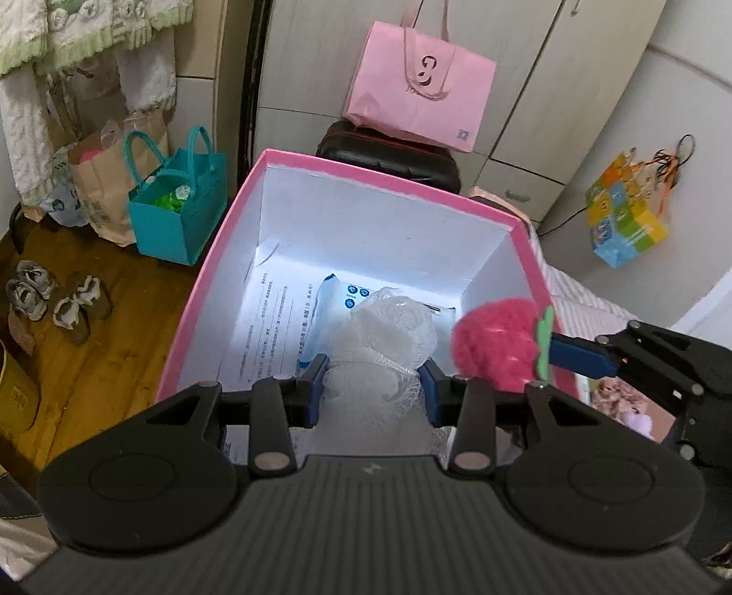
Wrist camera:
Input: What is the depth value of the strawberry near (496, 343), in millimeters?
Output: approx. 136 millimeters
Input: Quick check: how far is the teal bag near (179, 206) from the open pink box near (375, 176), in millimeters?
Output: approx. 727 millimeters
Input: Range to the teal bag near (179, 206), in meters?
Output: approx. 0.757 meters
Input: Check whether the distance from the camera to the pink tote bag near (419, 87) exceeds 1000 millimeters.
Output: no
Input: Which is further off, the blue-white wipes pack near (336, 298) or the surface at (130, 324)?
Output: the surface at (130, 324)
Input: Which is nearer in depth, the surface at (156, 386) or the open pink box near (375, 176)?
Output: the open pink box near (375, 176)
